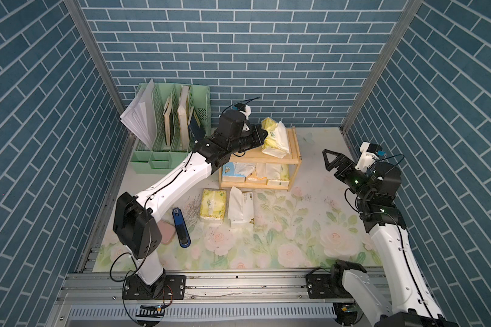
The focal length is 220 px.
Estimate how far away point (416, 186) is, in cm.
79.8
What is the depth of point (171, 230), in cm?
86.0
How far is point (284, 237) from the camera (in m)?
0.866
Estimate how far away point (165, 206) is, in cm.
48.2
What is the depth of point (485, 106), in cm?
58.2
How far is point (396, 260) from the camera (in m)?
0.461
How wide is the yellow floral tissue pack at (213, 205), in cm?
11.2
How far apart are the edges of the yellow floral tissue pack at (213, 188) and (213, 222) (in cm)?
14.1
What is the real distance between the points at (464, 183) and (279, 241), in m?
0.586
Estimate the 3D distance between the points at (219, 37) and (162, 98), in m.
0.408
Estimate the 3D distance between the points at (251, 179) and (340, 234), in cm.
40.6
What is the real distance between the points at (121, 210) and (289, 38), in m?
0.854
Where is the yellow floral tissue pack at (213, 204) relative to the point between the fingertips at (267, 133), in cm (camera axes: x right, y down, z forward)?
-19.3, 27.9, 15.0
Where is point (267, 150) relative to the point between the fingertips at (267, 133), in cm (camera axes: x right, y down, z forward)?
-0.2, 5.6, -2.1
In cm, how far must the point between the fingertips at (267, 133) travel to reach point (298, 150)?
17.3
